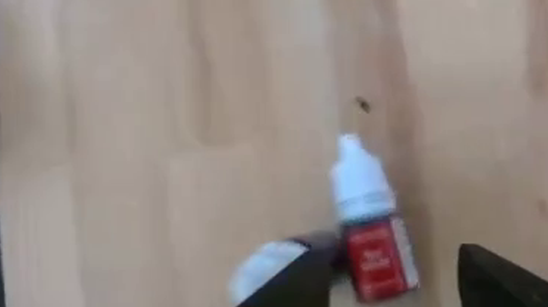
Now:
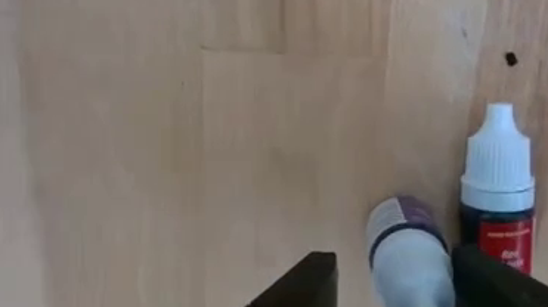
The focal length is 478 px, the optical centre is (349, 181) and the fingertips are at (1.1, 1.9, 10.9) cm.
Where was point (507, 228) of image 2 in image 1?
[371, 233]
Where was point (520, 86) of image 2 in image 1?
[378, 125]
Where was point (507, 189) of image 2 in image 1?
[365, 200]
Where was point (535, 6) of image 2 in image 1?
[370, 62]
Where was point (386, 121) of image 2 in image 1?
[284, 176]
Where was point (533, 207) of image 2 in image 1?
[396, 213]
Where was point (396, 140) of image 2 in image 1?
[294, 189]
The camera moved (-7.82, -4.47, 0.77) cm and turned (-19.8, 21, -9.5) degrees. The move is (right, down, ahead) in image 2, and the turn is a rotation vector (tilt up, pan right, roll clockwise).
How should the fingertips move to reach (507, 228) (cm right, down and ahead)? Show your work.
Same point in image 1: (371, 233)
Lens distortion: small
Without the rotation = (371, 233) rotated by (19.8, -21, 9.5) degrees = (193, 50)
Parallax in x = 193 − 507 = -314 px
Pixels from centre = 193 − 349 = -156 px
Depth = (focal length × move right − pixels from centre × move ahead) ÷ parallax = (478 × (-7.82) − (-156) × 0.77) ÷ (-314) = (-3737.96 − (-120.12)) ÷ (-314) = -3617.84 ÷ (-314) = 11.5 cm
Right of the camera = (x − centre x) × depth ÷ focal length = (507 − 349) × 11.5 ÷ 478 = 3.8 cm
Down from the camera = (y − centre y) × depth ÷ focal length = (228 − 181) × 11.5 ÷ 478 = 1.1 cm
Offset = (right, down, depth) − fingertips = (3.8, 1.1, 11.5) − (1.1, 1.9, 10.9) = (2.7, -0.8, 0.6) cm
Between the fingers? maybe
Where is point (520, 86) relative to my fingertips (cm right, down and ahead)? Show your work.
Same point in image 1: (378, 125)
Lens distortion: small
Without the rotation = (378, 125) rotated by (19.8, -21, 9.5) degrees = (216, -75)
Parallax in x = 216 − 520 = -304 px
Pixels from centre = 216 − 349 = -133 px
Depth = (focal length × move right − pixels from centre × move ahead) ÷ parallax = (478 × (-7.82) − (-133) × 0.77) ÷ (-304) = (-3737.96 − (-102.41)) ÷ (-304) = -3635.55 ÷ (-304) = 12.0 cm
Right of the camera = (x − centre x) × depth ÷ focal length = (520 − 349) × 12.0 ÷ 478 = 4.3 cm
Down from the camera = (y − centre y) × depth ÷ focal length = (86 − 181) × 12.0 ÷ 478 = -2.4 cm
Offset = (right, down, depth) − fingertips = (4.3, -2.4, 12.0) − (1.1, 1.9, 10.9) = (3.2, -4.3, 1.1) cm
Between the fingers? no
